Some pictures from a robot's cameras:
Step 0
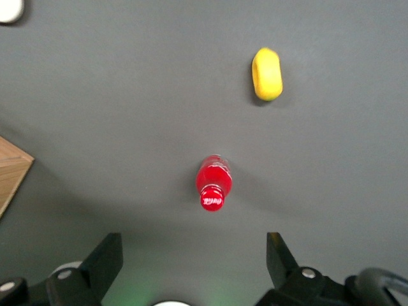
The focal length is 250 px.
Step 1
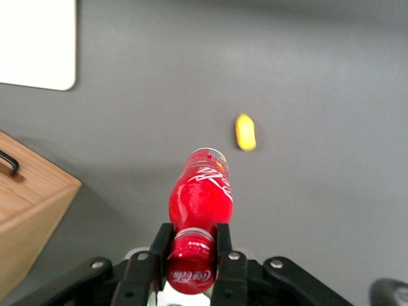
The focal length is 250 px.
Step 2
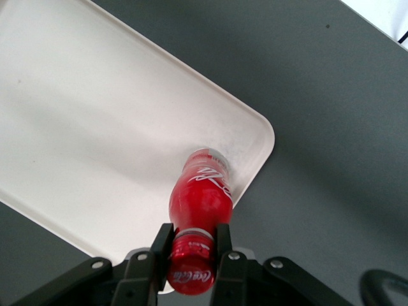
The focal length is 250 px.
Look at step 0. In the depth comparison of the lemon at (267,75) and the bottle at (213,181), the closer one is the bottle.
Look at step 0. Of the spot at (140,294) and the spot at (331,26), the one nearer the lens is the spot at (331,26).
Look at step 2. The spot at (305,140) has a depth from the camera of 31.8 cm.
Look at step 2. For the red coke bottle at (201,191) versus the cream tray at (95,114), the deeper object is the cream tray.
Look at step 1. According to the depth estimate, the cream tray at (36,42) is 58.9 cm from the camera.
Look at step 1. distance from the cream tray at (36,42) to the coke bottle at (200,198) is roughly 66.3 cm
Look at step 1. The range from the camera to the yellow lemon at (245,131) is 59.6 cm.
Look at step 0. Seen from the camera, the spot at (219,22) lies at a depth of 42.8 cm.
